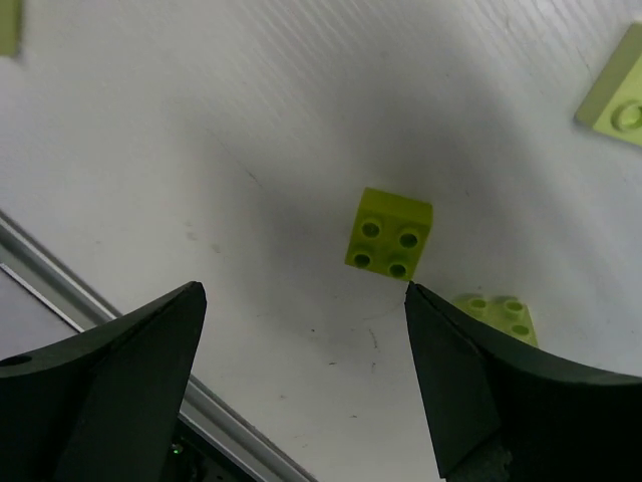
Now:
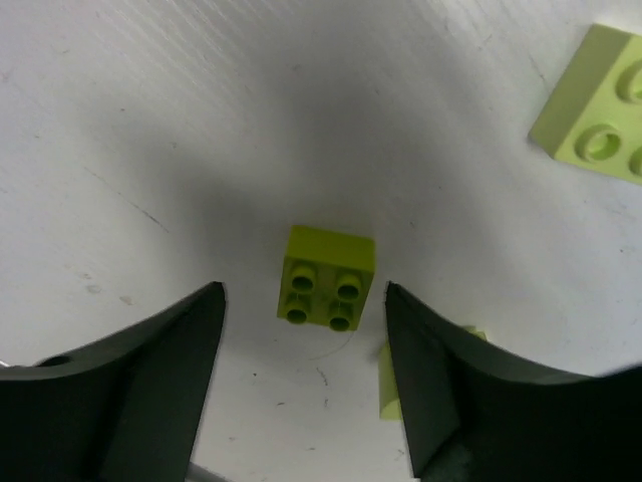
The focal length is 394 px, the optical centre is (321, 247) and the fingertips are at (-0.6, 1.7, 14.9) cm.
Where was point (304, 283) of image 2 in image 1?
[372, 230]
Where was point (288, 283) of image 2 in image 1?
[358, 229]
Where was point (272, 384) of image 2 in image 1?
[326, 342]
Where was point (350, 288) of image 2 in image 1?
[410, 237]
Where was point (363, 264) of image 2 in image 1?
[422, 219]
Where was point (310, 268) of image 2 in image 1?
[378, 220]
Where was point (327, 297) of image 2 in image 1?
[389, 246]
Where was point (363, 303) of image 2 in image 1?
[420, 252]
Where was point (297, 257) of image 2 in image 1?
[368, 210]
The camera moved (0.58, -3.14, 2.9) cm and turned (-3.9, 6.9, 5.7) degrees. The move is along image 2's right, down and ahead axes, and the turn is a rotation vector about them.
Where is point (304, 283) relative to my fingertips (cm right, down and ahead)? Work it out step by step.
Same point in image 1: (372, 230)
Lens distortion: small
Without the rotation = (372, 230) rotated by (3.9, -6.9, -5.7) degrees = (321, 201)
Parallax in y = 201 - 283 = -82 px
Pixels from centre = 201 - 247 = -46 px
Depth = (focal length * move down - pixels from centre * move ahead) / parallax = (394 * (-3.14) - (-46) * 2.9) / (-82) = (-1237.16 - (-133.4)) / (-82) = -1103.76 / (-82) = 13.5 cm
Right of the camera = (x - centre x) * depth / focal length = (304 - 321) * 13.5 / 394 = -0.6 cm
Down from the camera = (y - centre y) * depth / focal length = (283 - 247) * 13.5 / 394 = 1.2 cm
From the fingertips = (right, down, depth) - fingertips = (-0.6, 1.2, 13.5) - (-0.6, 1.7, 14.9) = (0.0, -0.5, -1.4) cm
Between the fingers? maybe
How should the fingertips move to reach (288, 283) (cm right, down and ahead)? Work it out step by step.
Same point in image 1: (358, 229)
Lens distortion: small
Without the rotation = (358, 229) rotated by (3.9, -6.9, -5.7) degrees = (307, 201)
Parallax in y = 201 - 283 = -82 px
Pixels from centre = 201 - 247 = -46 px
Depth = (focal length * move down - pixels from centre * move ahead) / parallax = (394 * (-3.14) - (-46) * 2.9) / (-82) = (-1237.16 - (-133.4)) / (-82) = -1103.76 / (-82) = 13.5 cm
Right of the camera = (x - centre x) * depth / focal length = (288 - 321) * 13.5 / 394 = -1.1 cm
Down from the camera = (y - centre y) * depth / focal length = (283 - 247) * 13.5 / 394 = 1.2 cm
From the fingertips = (right, down, depth) - fingertips = (-1.1, 1.2, 13.5) - (-0.6, 1.7, 14.9) = (-0.5, -0.5, -1.4) cm
Between the fingers? maybe
